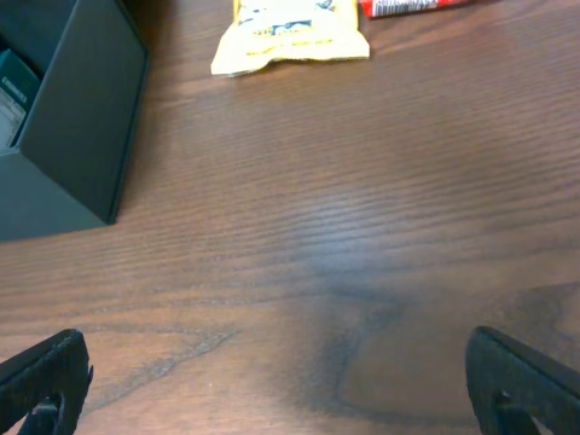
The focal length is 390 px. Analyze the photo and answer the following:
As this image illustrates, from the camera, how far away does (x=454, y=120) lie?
23.5 cm

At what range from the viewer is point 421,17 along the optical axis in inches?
11.28

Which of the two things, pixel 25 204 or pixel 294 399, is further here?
pixel 25 204

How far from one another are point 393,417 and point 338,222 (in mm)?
97

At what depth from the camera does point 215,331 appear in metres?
0.199

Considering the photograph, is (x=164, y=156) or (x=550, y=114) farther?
(x=164, y=156)

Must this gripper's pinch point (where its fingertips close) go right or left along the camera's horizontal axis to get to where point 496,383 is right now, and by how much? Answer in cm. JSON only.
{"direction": "right", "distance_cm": 4.8}

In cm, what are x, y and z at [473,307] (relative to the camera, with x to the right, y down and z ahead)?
(8.2, 4.1, 18.1)

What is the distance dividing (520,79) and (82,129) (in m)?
0.266

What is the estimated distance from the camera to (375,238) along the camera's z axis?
0.679 ft

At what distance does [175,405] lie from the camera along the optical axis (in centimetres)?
18.5

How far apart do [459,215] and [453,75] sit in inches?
4.04

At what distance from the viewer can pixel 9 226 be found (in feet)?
0.792

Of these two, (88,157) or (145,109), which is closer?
(88,157)

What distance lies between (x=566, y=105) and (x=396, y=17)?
0.132 m

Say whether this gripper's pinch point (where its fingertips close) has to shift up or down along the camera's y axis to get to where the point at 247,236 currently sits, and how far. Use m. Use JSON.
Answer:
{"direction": "up", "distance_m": 0.024}

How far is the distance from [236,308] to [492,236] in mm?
132

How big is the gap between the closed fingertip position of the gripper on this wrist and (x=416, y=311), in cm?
11.0

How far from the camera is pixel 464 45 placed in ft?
0.864

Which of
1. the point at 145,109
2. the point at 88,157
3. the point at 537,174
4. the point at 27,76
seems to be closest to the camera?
the point at 537,174

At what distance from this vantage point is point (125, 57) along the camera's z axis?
29.6 cm

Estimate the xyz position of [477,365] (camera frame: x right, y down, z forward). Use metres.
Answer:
(0.043, 0.034, 0.093)

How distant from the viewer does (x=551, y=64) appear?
240 mm

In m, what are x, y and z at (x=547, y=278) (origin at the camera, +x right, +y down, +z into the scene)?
(0.115, 0.027, 0.180)

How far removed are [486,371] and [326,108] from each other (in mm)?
203

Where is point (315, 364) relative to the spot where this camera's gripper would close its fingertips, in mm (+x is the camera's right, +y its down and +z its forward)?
(17, 33, 87)

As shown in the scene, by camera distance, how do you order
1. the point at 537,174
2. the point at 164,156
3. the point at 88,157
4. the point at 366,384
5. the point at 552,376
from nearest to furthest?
the point at 552,376
the point at 366,384
the point at 537,174
the point at 88,157
the point at 164,156
